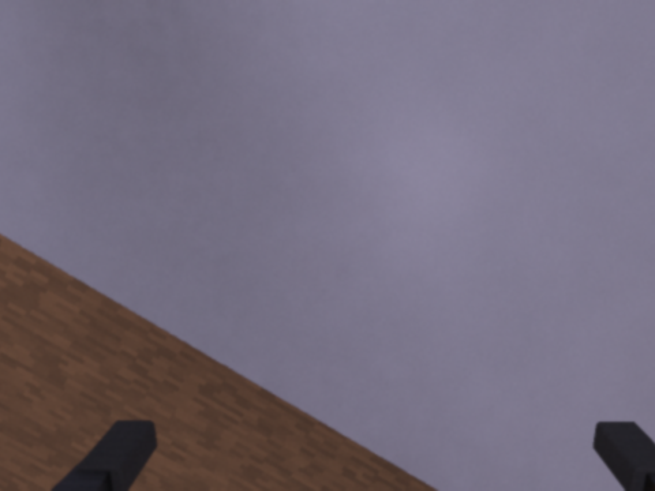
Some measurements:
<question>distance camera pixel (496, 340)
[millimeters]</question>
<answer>220 millimeters</answer>
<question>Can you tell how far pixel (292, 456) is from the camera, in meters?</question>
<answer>1.179 meters</answer>
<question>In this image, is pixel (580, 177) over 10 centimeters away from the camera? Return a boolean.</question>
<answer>True</answer>
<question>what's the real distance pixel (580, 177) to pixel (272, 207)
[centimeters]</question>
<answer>15.0 centimeters</answer>
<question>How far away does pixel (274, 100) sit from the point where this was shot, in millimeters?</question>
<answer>202 millimeters</answer>
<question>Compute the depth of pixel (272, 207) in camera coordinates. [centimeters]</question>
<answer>21.3 centimeters</answer>
